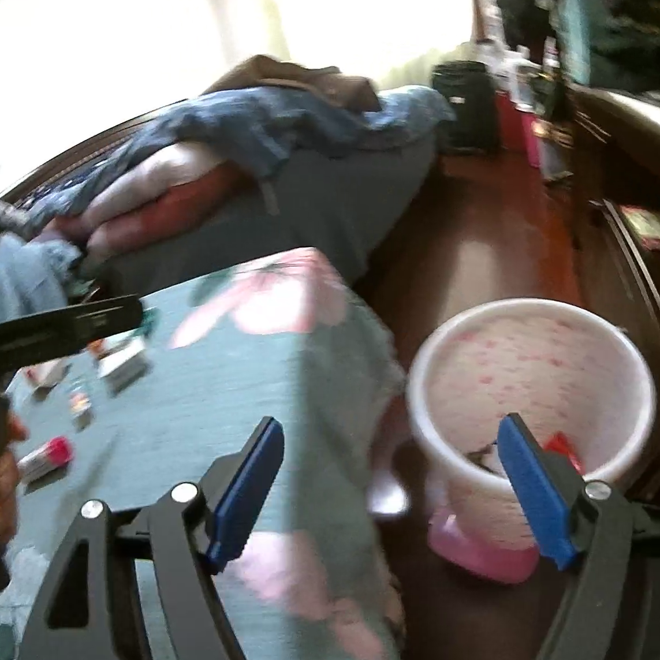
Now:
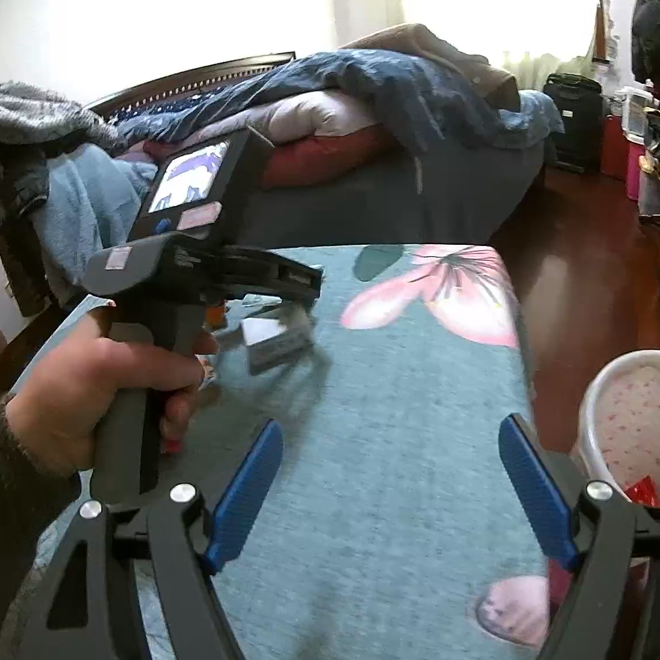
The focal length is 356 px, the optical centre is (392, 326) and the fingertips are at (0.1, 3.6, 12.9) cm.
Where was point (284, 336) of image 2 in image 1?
[125, 364]
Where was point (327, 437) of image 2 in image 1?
[146, 434]
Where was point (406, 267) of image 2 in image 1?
[228, 285]
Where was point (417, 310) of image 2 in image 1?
[227, 320]
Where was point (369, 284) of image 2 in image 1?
[197, 307]
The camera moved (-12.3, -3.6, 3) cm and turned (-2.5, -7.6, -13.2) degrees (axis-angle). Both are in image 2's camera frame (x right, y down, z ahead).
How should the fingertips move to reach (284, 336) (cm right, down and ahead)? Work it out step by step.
Same point in image 1: (125, 364)
Lens distortion: too large to triangulate
Depth by eye ≈ 24.9 cm
Right of the camera ≈ -7.8 cm
Down from the camera ≈ 0.7 cm
Offset = (right, down, depth) − fingertips = (-7.8, 0.7, 24.9) − (0.1, 3.6, 12.9) = (-7.9, -2.9, 12.0) cm
Between the fingers? no
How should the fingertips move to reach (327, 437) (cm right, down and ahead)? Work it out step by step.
Same point in image 1: (146, 434)
Lens distortion: too large to triangulate
Depth by eye ≈ 19.9 cm
Right of the camera ≈ -3.9 cm
Down from the camera ≈ 6.5 cm
Offset = (right, down, depth) − fingertips = (-3.9, 6.5, 19.9) − (0.1, 3.6, 12.9) = (-4.0, 2.9, 7.0) cm
Between the fingers? no
